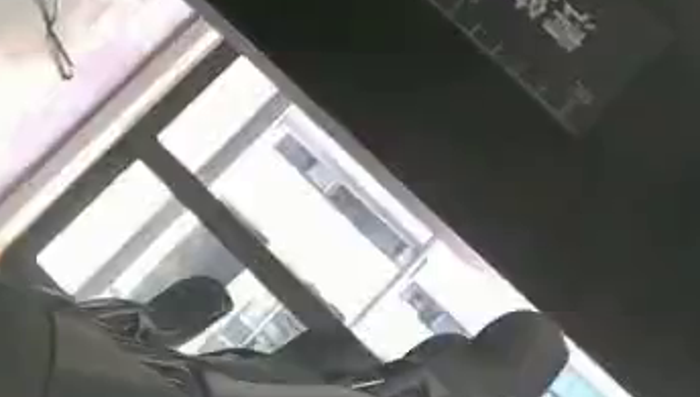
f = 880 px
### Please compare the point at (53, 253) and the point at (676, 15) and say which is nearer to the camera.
point at (676, 15)

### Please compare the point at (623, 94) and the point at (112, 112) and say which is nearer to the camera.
point at (623, 94)

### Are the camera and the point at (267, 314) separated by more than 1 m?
Yes.

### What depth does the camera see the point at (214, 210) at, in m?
2.85

